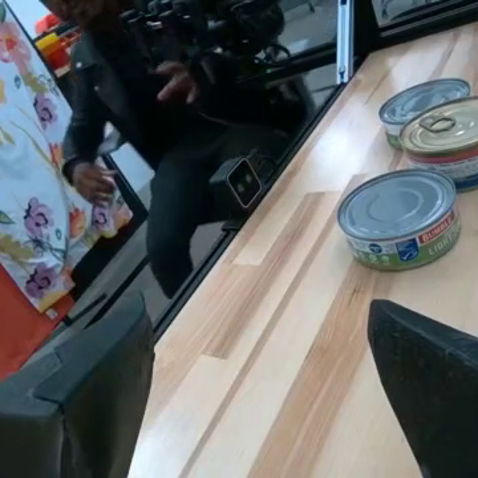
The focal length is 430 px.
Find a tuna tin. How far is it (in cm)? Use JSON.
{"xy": [397, 214], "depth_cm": 29.7}
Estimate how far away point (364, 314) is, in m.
0.278
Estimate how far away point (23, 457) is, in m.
0.051
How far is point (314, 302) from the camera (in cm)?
30.8
